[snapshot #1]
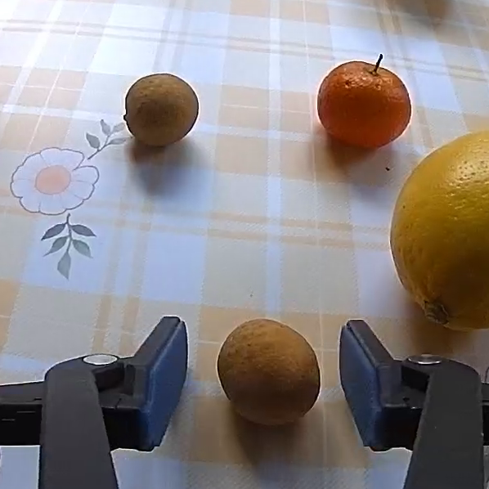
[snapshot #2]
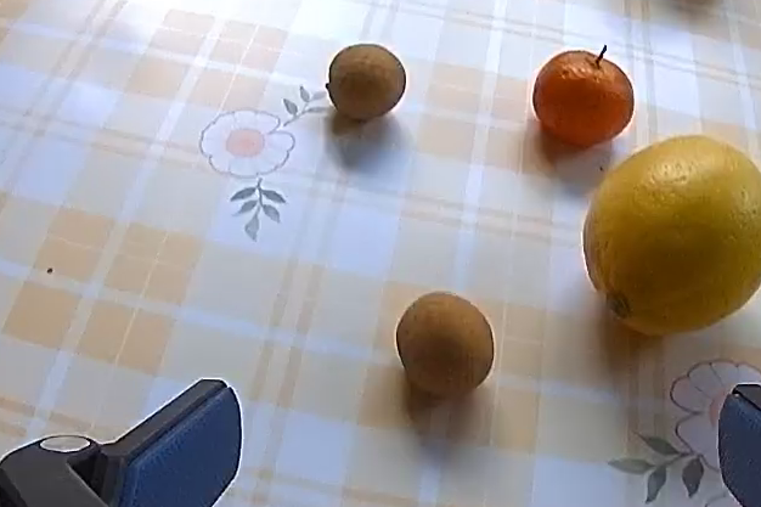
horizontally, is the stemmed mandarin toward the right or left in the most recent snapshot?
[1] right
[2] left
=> 1
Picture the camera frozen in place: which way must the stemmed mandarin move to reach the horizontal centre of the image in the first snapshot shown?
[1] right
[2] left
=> 2
